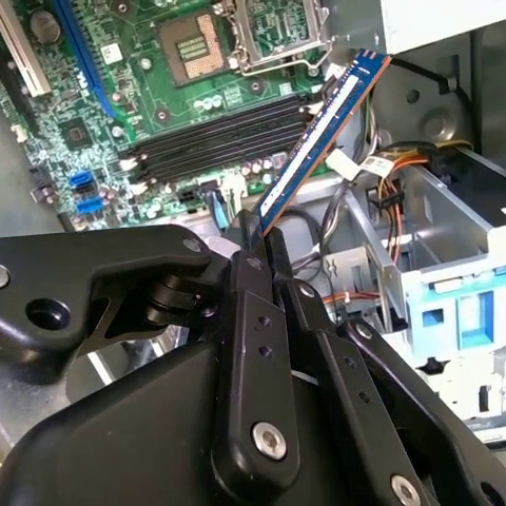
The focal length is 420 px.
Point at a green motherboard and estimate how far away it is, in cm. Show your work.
Location: (148, 129)
Endpoints: (5, 114), (307, 114)
Apparent size = 307 - 5 = 302 px
Real size: about 23.4 cm
Distance from the camera = focal length * real size / apparent size = 420 * 23.4 / 302 = 32.5 cm
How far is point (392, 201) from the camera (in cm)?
32.6
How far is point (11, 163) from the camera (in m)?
0.322
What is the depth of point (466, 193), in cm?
24.5
